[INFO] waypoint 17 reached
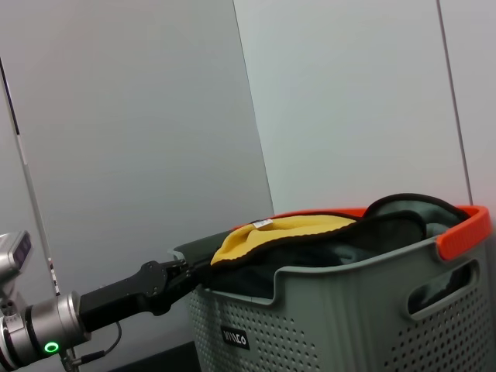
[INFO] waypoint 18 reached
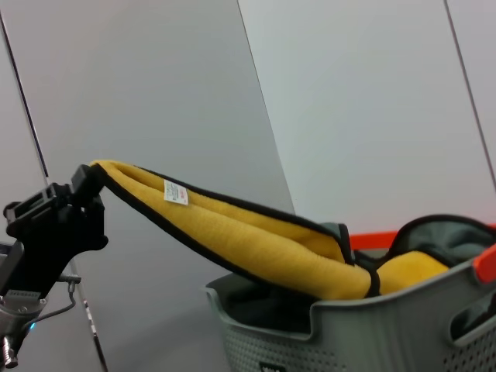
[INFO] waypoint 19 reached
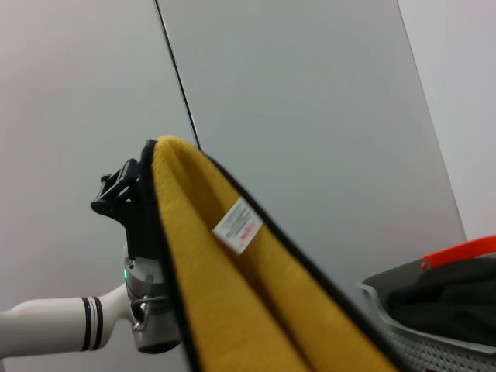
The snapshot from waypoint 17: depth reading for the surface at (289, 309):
0.424m
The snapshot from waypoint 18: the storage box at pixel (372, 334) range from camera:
0.381m
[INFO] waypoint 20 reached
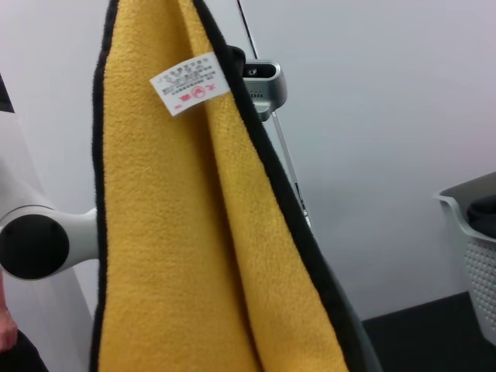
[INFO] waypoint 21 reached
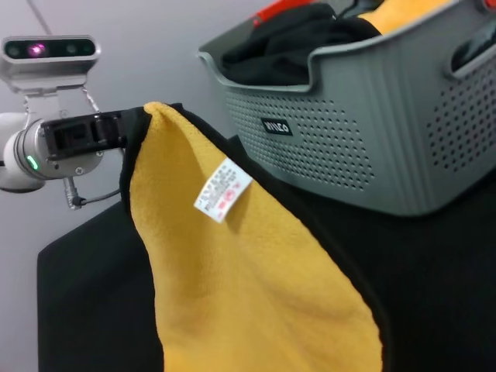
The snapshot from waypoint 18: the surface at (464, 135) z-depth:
0.550m
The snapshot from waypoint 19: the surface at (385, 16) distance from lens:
0.820m
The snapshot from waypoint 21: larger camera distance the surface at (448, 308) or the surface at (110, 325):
the surface at (110, 325)
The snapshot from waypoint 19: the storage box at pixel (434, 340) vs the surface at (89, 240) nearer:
the storage box at pixel (434, 340)
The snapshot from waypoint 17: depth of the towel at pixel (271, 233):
0.519m
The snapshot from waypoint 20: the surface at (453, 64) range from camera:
0.707m
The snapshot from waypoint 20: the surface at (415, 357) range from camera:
0.593m
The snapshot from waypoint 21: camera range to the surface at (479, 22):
0.402m
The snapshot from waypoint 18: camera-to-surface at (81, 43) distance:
0.769m
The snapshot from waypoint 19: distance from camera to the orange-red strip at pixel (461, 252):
0.712m
